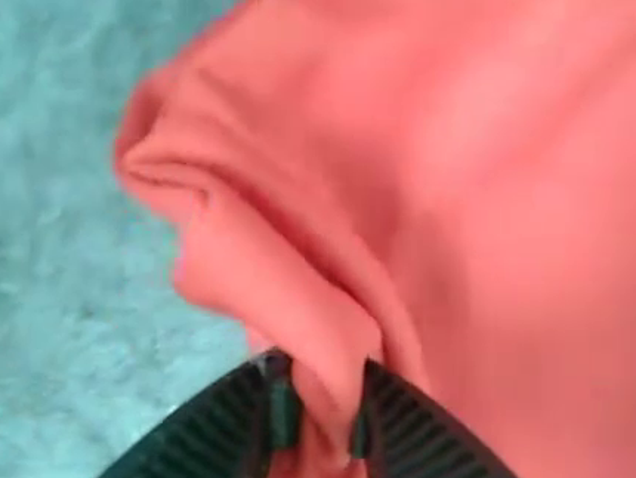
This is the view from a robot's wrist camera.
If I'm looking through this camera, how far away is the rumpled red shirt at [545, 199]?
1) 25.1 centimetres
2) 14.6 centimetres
2)
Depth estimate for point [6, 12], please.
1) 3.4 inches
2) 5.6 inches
2)
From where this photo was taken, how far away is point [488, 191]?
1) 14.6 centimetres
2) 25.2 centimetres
1)
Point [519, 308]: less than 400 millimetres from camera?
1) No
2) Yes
2)
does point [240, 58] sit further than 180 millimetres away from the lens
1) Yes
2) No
2)
